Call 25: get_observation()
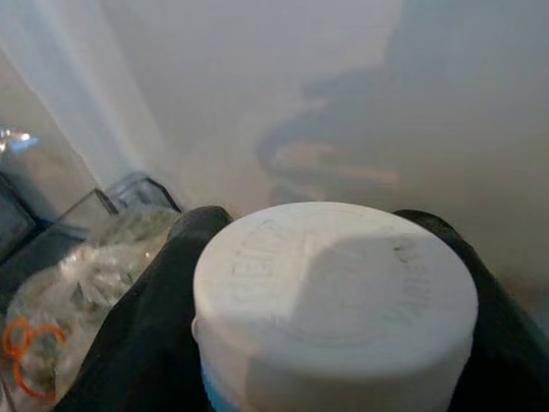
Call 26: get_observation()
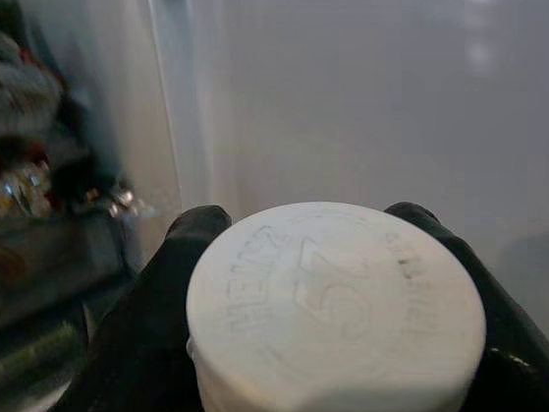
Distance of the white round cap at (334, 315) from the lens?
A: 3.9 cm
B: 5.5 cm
B: 5.5 cm

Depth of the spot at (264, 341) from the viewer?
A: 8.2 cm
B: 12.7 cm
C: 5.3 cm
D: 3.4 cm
C: 5.3 cm

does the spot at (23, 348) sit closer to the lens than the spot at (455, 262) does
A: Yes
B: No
B: No

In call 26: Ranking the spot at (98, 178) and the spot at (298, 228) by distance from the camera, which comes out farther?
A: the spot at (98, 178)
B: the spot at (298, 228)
A: the spot at (98, 178)

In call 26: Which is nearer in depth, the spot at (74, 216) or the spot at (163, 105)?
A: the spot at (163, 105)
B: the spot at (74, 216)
A: the spot at (163, 105)

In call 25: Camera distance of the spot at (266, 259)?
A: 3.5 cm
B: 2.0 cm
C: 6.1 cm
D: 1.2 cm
C: 6.1 cm

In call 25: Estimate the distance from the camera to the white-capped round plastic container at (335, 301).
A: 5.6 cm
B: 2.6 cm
A: 5.6 cm

